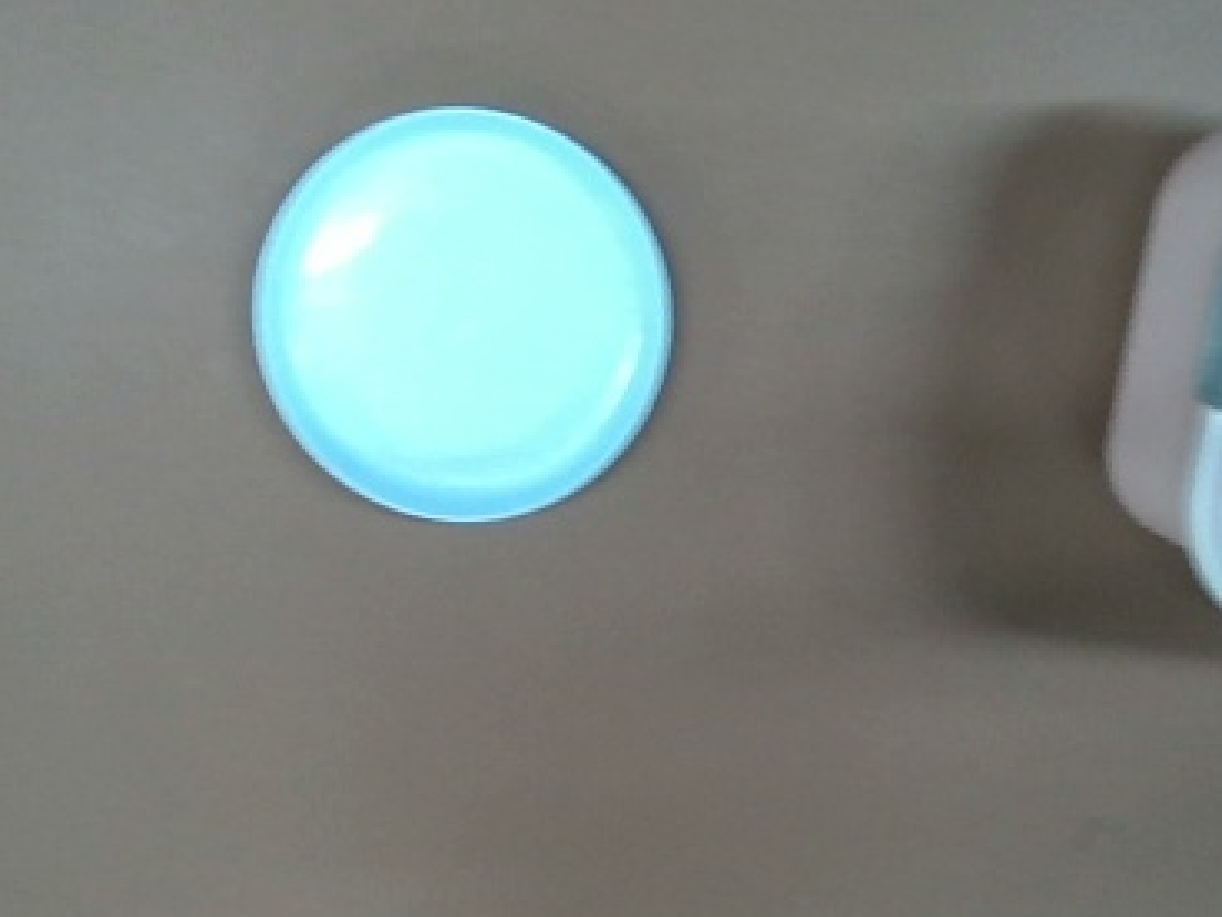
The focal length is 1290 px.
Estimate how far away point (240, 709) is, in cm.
63.2
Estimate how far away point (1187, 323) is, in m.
0.530
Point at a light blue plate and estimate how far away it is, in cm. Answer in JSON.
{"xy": [459, 304], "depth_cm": 59.3}
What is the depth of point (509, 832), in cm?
65.3
